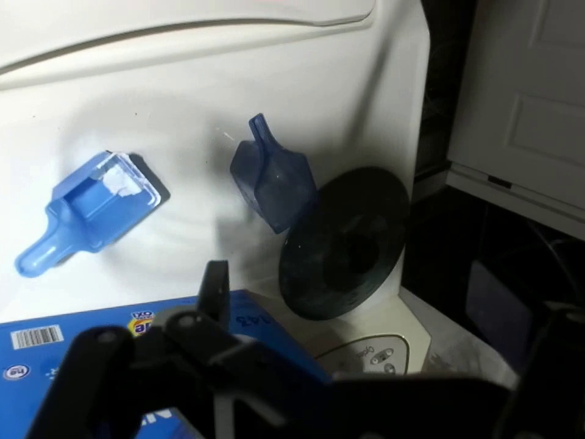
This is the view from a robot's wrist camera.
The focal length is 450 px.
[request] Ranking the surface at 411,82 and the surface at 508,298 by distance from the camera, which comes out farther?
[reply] The surface at 411,82
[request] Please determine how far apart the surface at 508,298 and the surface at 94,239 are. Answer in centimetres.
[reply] 35.1 cm
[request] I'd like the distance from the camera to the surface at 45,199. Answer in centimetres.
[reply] 37.8 cm
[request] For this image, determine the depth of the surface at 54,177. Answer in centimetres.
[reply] 37.6 cm
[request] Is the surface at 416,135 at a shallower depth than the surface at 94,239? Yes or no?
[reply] No
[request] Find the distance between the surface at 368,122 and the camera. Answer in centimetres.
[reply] 57.4 cm
